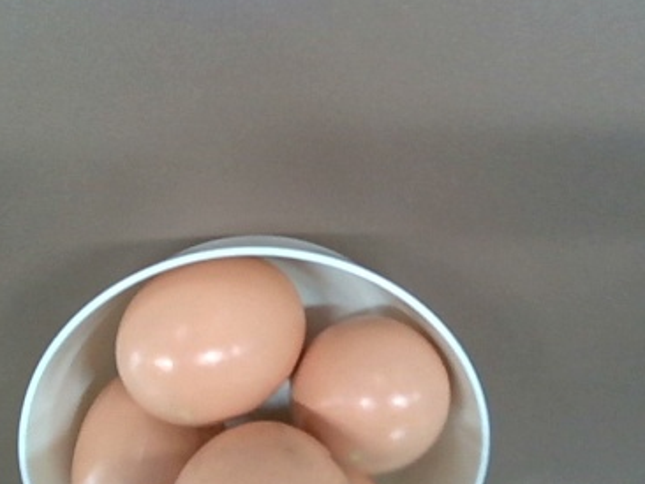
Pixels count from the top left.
Q: The topmost egg less wide than 20 mm? Return a boolean.
A: false
